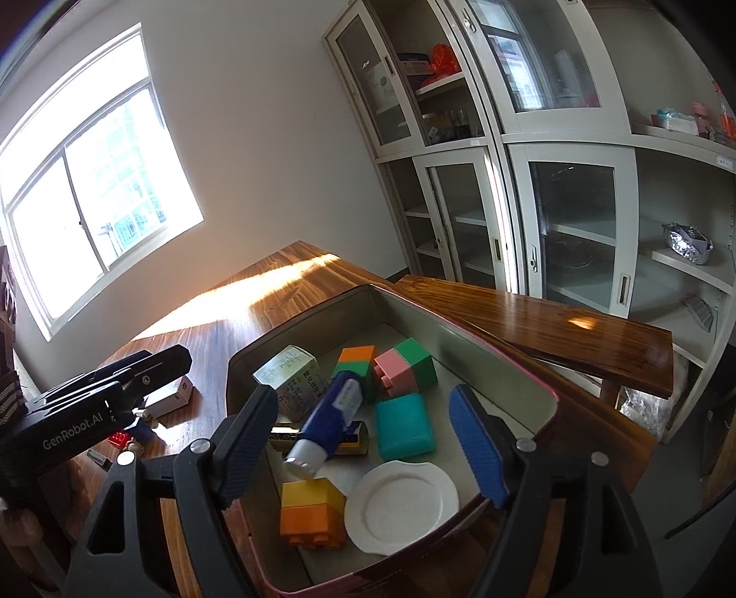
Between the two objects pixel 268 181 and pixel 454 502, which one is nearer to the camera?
pixel 454 502

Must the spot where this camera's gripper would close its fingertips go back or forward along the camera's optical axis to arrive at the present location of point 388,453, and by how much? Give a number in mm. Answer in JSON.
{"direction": "forward", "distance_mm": 42}

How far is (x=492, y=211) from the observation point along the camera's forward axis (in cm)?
90.7

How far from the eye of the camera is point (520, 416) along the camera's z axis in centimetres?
15.9

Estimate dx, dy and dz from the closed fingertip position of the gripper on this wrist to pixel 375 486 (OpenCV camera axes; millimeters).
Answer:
(6, 65, 16)

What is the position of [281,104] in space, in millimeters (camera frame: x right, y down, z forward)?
(-415, -1071, 1101)

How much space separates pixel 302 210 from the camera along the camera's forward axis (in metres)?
1.358

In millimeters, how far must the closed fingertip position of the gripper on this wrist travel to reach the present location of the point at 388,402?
79

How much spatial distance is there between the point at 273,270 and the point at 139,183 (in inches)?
44.68

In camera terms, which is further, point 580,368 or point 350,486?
point 580,368

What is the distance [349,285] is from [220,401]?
10.45 inches

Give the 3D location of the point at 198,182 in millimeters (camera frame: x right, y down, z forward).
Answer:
(-795, -638, 1090)

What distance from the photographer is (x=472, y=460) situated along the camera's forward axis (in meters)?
0.082

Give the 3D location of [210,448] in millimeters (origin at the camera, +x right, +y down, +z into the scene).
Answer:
(-46, 40, 69)

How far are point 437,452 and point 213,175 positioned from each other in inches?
56.62

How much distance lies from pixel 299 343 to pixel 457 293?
703 millimetres

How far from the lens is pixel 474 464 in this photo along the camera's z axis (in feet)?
0.263

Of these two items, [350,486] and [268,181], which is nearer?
[350,486]

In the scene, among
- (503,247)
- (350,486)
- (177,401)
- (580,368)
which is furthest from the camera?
(503,247)

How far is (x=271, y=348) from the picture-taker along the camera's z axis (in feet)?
0.934

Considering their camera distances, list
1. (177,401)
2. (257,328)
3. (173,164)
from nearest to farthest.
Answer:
(177,401) → (257,328) → (173,164)

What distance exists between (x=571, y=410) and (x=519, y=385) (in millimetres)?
63

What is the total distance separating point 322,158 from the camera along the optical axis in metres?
1.295

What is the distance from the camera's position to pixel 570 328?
0.573 m

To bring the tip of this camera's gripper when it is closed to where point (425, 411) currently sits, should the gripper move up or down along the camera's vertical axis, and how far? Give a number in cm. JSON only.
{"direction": "down", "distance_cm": 3.2}

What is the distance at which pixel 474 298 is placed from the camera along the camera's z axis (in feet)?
2.719

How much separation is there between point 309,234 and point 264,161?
46.0 centimetres
